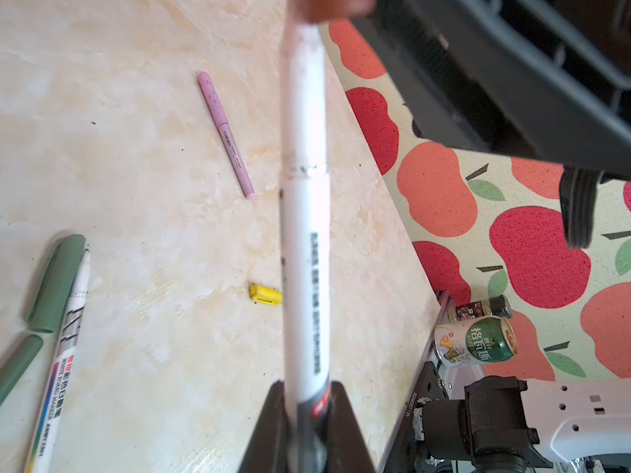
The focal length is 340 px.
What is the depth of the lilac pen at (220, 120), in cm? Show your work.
True span ≈ 14.0 cm
Edge pixels: (201, 72), (251, 198)
Span in the image = √((251 − 201)² + (198 − 72)²) = 136 px
Distance from the camera = focal length × true span / span in the image = 340 × 14.0 / 136 = 35.0 cm
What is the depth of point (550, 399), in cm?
36.0
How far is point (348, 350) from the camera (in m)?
0.412
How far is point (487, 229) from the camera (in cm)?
65.4
